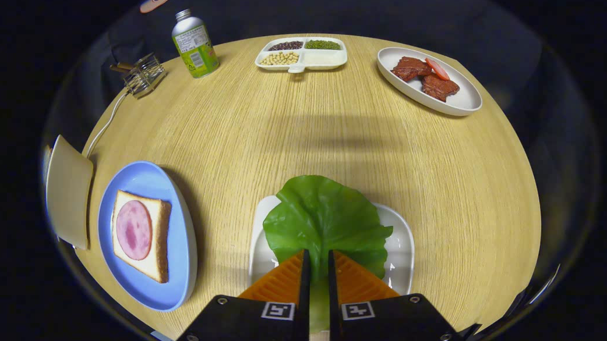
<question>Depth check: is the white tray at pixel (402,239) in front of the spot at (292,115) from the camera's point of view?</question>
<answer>Yes</answer>
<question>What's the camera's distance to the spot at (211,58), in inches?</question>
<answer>Approximately 11 inches.</answer>
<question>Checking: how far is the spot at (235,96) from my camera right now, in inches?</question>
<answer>About 10 inches from the camera.</answer>
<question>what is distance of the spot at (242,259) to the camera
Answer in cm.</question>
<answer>I'd estimate 16 centimeters.</answer>
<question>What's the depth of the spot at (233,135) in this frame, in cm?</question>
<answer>Around 22 centimeters.</answer>
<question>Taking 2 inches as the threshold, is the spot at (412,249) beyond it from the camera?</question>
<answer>Yes</answer>
